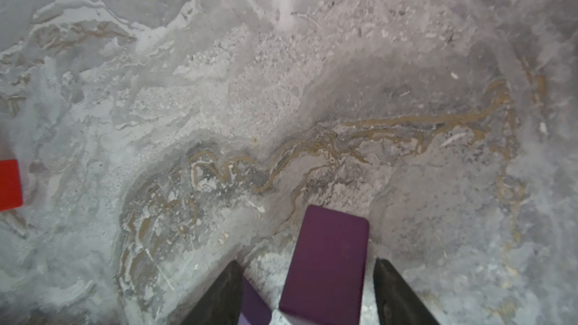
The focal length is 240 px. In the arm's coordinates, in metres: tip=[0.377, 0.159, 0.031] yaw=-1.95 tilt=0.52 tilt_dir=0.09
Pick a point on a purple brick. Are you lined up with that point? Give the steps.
Purple brick: pixel (323, 272)
Spot straight below the gripper: (312, 274)
Gap right in the image ≈ 0.005 m
Gap up in the image ≈ 0.002 m
Image right, in the arm's axes = (cos(yaw), sin(yaw)) = (cos(-1.95), sin(-1.95)) = (-0.370, -0.929)
Image up, in the arm's axes = (-sin(yaw), cos(yaw)) = (0.929, -0.370)
Move = gap right × image right + gap up × image up = 0.005 × (-0.370, -0.929) + 0.002 × (0.929, -0.370) = (0.000, -0.005) m
New position = tip + move = (0.377, 0.159) + (0.000, -0.005) = (0.377, 0.154) m
Length of the move = √(0.000² + (-0.005)²) = 0.005 m
Lined up (within 0.02 m)? 0.005 < 0.02, so yes
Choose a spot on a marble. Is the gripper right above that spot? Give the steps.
Marble: pixel (315, 76)
Spot straight below the gripper: (312, 274)
Gap right in the image ≈ -0.003 m
Gap up in the image ≈ 0.078 m
Image right, in the arm's axes = (cos(yaw), sin(yaw)) = (cos(-1.95), sin(-1.95)) = (-0.370, -0.929)
Image up, in the arm's axes = (-sin(yaw), cos(yaw)) = (0.929, -0.370)
Move = gap right × image right + gap up × image up = -0.003 × (-0.370, -0.929) + 0.078 × (0.929, -0.370) = (0.074, -0.026) m
New position = tip + move = (0.377, 0.159) + (0.074, -0.026) = (0.451, 0.133) m
Length of the move = √(0.074² + (-0.026)²) = 0.078 m
Lined up (within 0.02 m)? 0.078 ≥ 0.02, so no
